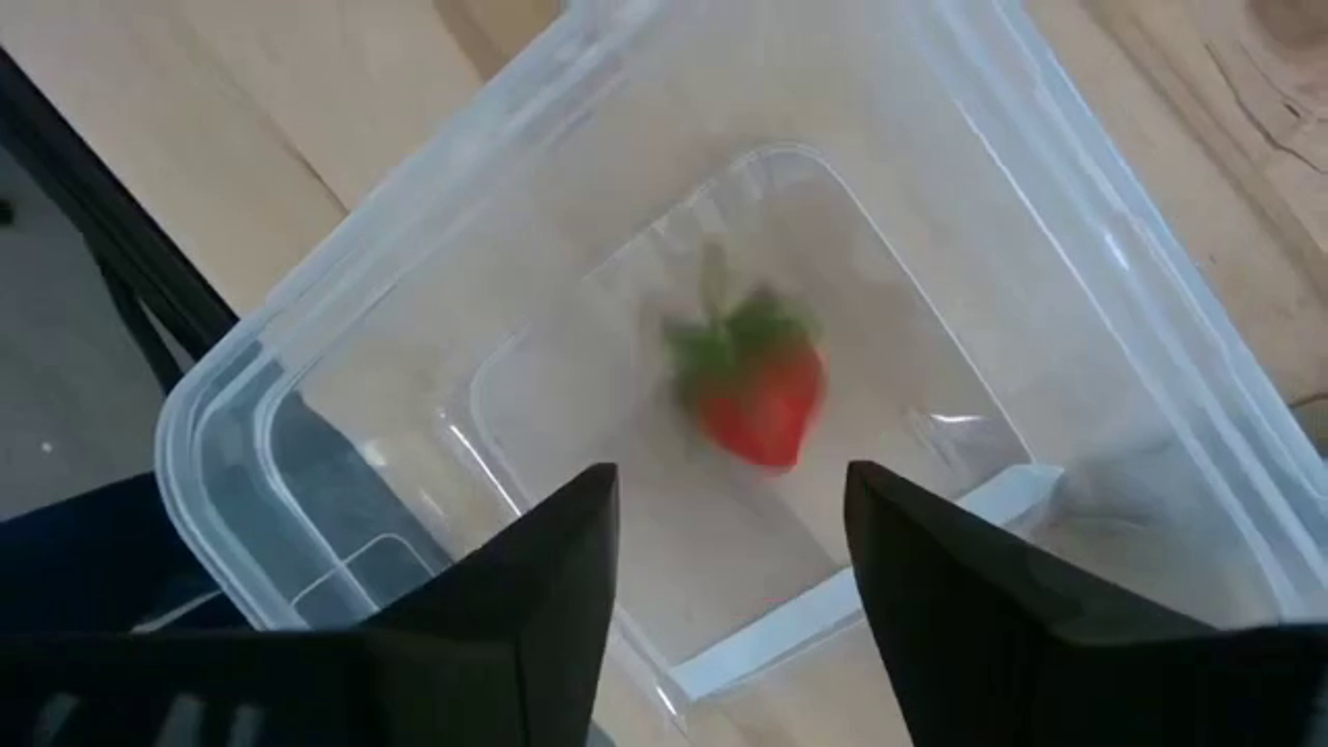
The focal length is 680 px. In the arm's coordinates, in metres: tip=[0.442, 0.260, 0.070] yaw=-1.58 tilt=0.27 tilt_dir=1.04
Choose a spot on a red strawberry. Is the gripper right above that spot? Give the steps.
Red strawberry: pixel (750, 370)
Spot straight below the gripper: (782, 387)
Offset right in the image ~ -0.008 m
Offset up in the image ~ 0.005 m
Image right, in the arm's axes = (cos(yaw), sin(yaw)) = (cos(-1.58), sin(-1.58)) = (-0.009, -1.000)
Image up, in the arm's axes = (-sin(yaw), cos(yaw)) = (1.000, -0.009)
Move = offset right * image right + offset up * image up = -0.008 * (-0.009, -1.000) + 0.005 * (1.000, -0.009) = (0.005, 0.008) m
New position = tip + move = (0.442, 0.260) + (0.005, 0.008) = (0.447, 0.268) m
Distance to move = sqrt(0.005**2 + 0.008**2) = 0.009 m
Lined up (within 0.02 m)? 0.009 < 0.02, so yes
